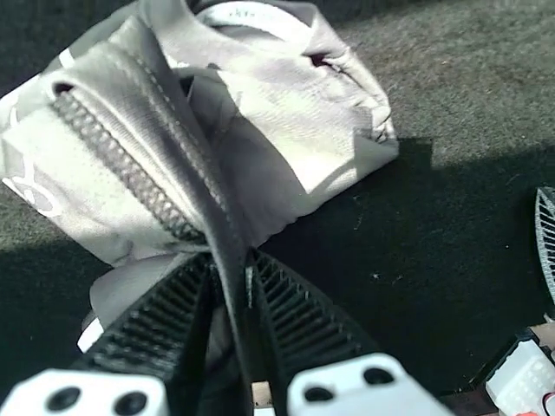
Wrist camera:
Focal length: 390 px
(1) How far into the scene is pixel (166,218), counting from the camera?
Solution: Approximately 119 mm
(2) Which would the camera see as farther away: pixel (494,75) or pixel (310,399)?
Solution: Pixel (494,75)
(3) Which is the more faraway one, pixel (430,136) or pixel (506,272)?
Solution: Pixel (506,272)
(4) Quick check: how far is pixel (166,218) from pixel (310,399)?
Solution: Approximately 68 mm
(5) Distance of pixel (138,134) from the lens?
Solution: Approximately 108 mm
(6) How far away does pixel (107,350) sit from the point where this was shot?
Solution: Approximately 82 mm
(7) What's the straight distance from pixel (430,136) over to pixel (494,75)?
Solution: Approximately 39 mm
